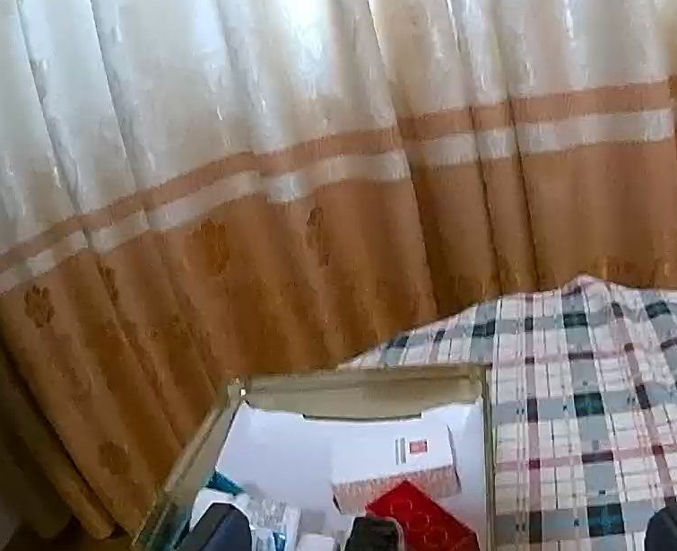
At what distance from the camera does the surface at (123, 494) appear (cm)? Roughly 106.1 centimeters.
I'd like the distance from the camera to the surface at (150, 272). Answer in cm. Roughly 84.1 centimeters.
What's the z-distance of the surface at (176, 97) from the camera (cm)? Roughly 72.7 centimeters.
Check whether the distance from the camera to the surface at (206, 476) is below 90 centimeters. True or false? True.
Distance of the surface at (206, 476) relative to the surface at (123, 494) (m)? Roughly 0.859 meters.
